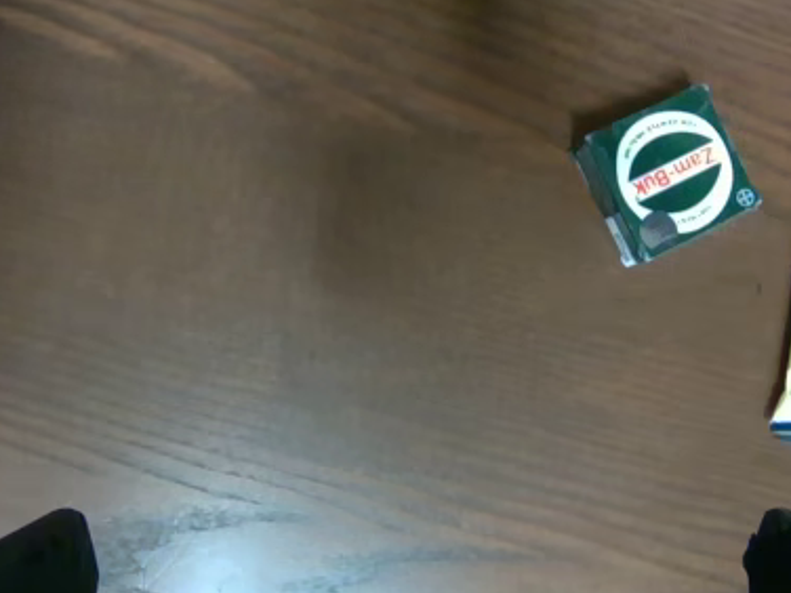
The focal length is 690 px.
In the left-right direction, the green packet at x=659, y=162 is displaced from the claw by 10.9 centimeters to the right.
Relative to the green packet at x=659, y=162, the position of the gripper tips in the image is lower.
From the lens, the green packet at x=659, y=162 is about 30.6 centimeters away.
